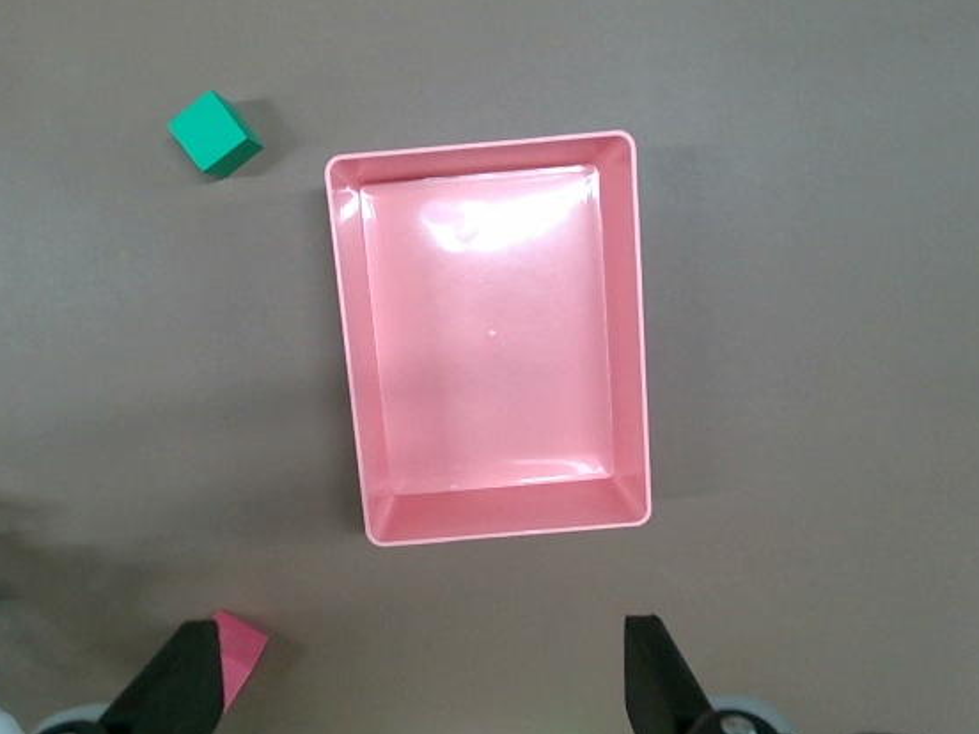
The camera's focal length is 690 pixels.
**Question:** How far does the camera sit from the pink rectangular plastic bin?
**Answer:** Approximately 63.4 centimeters.

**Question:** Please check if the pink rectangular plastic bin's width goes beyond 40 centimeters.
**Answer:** No.

